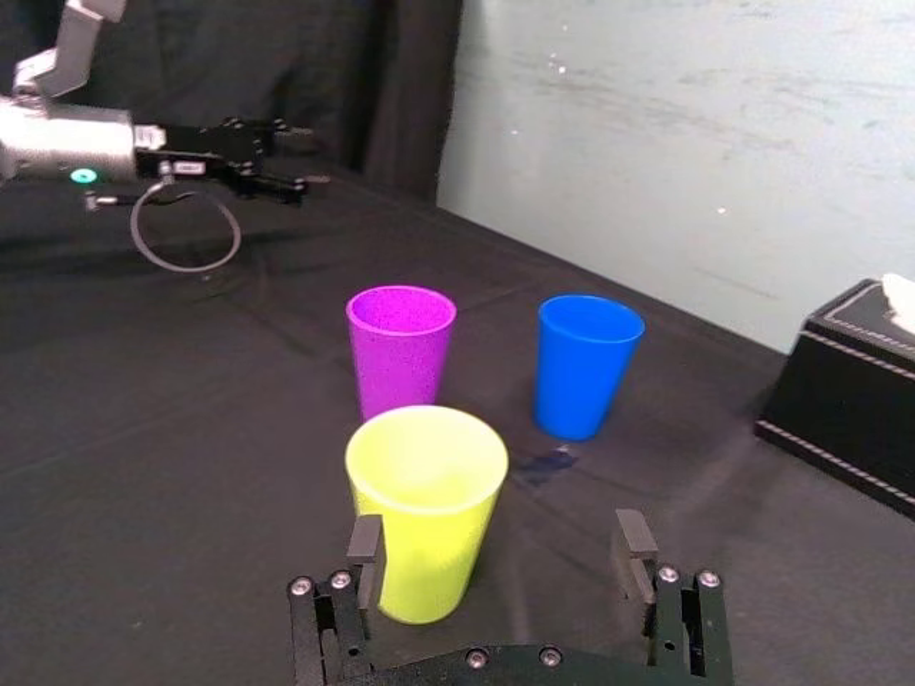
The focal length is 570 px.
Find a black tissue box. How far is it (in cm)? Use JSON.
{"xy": [858, 415], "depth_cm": 34.5}
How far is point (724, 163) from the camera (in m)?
0.74
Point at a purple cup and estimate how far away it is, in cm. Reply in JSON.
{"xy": [402, 345], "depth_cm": 31.4}
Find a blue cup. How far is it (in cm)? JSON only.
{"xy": [586, 365], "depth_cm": 33.6}
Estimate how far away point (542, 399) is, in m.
0.37
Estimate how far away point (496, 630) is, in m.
0.25
